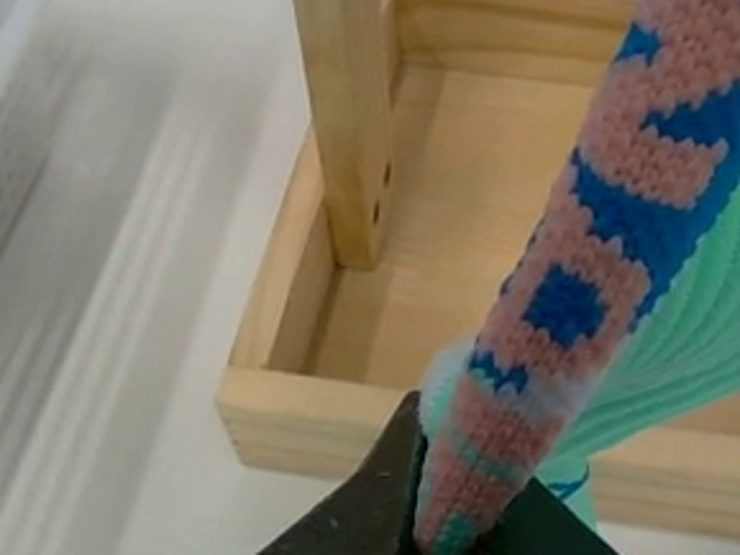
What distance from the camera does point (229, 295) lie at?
17.11 inches

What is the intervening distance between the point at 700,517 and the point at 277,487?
155 mm

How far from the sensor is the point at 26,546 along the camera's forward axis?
0.377 meters

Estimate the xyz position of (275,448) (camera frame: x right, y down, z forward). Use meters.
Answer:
(-0.033, 0.062, 0.367)

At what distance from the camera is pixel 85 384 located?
1.362 ft

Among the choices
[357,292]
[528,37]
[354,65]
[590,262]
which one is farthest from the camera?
[528,37]

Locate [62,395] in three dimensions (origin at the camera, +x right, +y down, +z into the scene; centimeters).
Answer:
(-12.1, 4.7, 41.4)

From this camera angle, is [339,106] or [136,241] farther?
[136,241]

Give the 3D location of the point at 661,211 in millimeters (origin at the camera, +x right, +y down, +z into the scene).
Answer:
(20, -5, 68)

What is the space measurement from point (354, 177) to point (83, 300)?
0.449ft

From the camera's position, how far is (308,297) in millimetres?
396

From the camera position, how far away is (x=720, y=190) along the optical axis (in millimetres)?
67

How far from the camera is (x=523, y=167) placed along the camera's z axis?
1.503ft

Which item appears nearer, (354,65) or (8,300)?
(354,65)

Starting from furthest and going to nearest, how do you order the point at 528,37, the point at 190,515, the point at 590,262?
the point at 528,37 > the point at 190,515 > the point at 590,262

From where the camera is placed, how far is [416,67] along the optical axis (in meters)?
0.498

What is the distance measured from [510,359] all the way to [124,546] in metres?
0.324

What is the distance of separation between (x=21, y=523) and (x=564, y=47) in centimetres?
31.0

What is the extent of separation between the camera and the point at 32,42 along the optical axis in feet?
1.281

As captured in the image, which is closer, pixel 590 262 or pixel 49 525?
pixel 590 262

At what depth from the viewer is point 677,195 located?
68mm

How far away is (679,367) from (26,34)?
327mm
